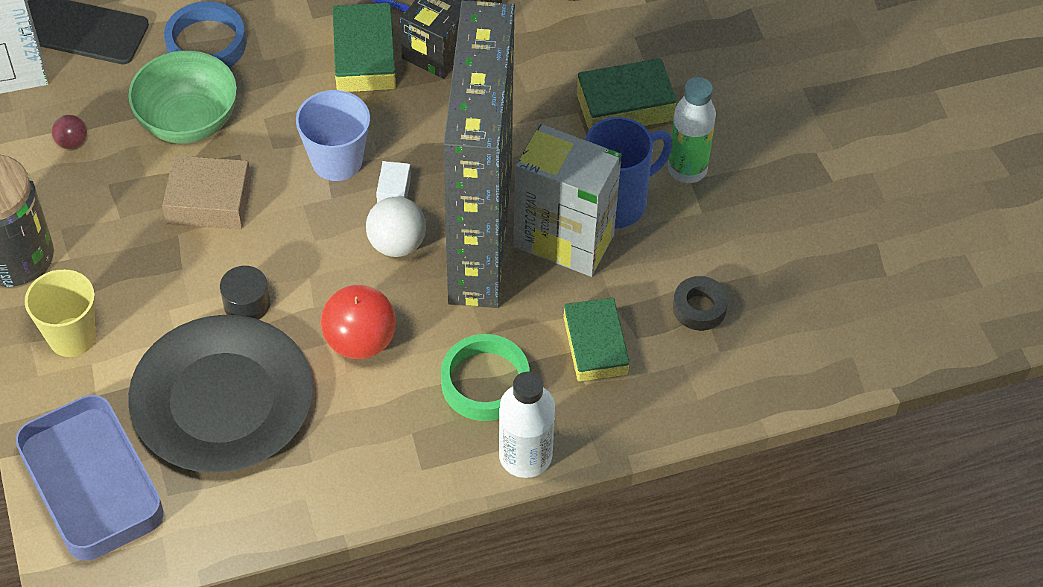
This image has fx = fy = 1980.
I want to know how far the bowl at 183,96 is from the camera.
approx. 2.32m
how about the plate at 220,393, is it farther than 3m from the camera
no
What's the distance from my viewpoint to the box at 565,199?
approx. 2.10m
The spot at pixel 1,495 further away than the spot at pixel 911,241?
yes
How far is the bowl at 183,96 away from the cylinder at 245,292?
approx. 0.31m
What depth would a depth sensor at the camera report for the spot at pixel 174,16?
approx. 2.37m
